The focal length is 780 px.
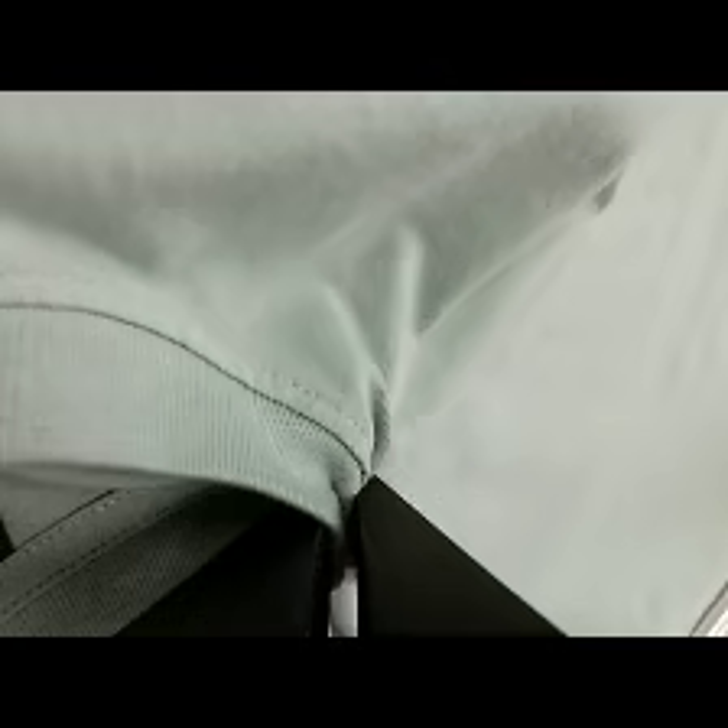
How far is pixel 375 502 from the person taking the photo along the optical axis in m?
0.149

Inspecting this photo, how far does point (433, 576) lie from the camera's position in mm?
124

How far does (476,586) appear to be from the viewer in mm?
121

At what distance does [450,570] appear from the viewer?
126 mm
